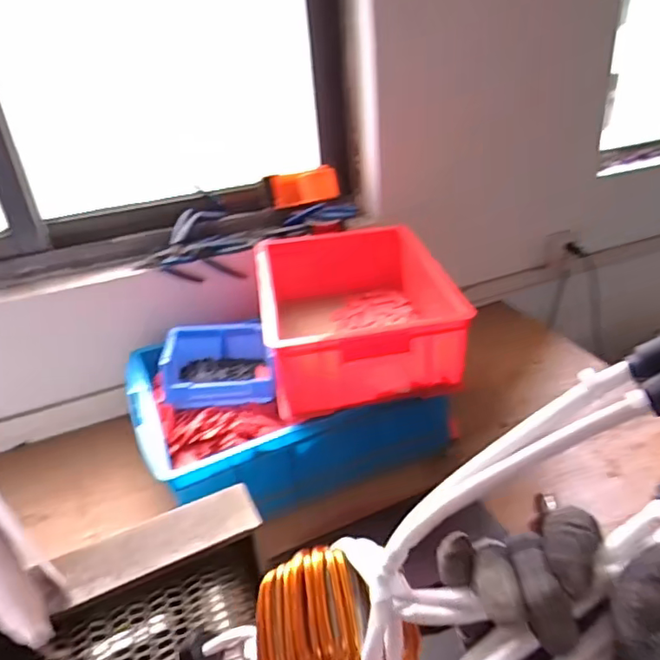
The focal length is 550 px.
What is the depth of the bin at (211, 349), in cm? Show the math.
Endpoints: (158, 365), (272, 365)
Physical size ≈ 20.0 cm
Size in pixels = 272 − 158 = 114 px
Depth = focal length × physical size ÷ size in pixels = 550 × 20.0 ÷ 114 = 96.5 cm
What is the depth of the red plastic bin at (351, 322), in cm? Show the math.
Endpoints: (265, 345), (471, 303)
Physical size ≈ 37.6 cm
Size in pixels = √((471 − 265)² + (345 − 303)²) = 210 px
Depth = focal length × physical size ÷ size in pixels = 550 × 37.6 ÷ 210 = 98.5 cm
